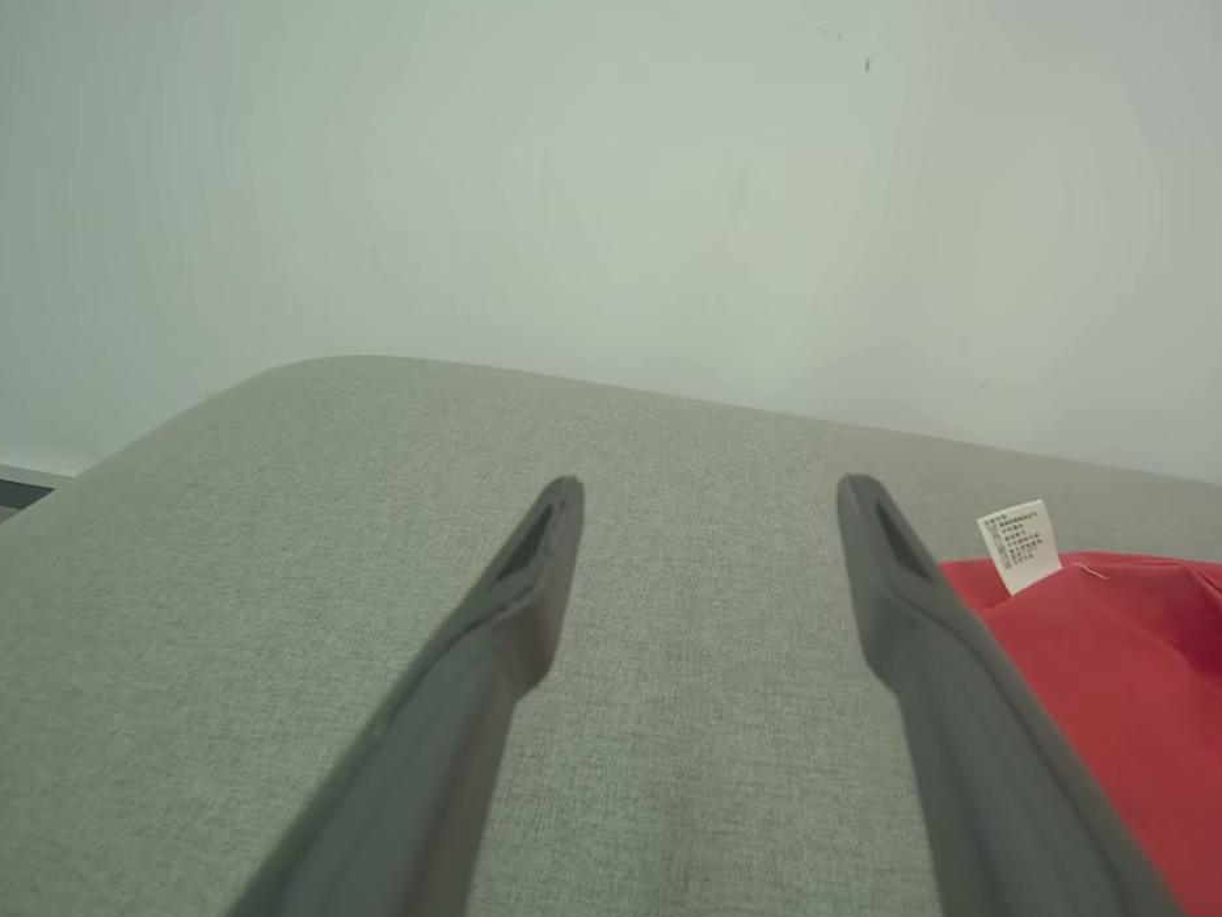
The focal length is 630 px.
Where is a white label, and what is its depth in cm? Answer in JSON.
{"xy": [1019, 534], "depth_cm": 24.9}
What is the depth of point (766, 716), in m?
0.223
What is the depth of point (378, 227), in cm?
56.4
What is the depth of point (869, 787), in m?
0.206
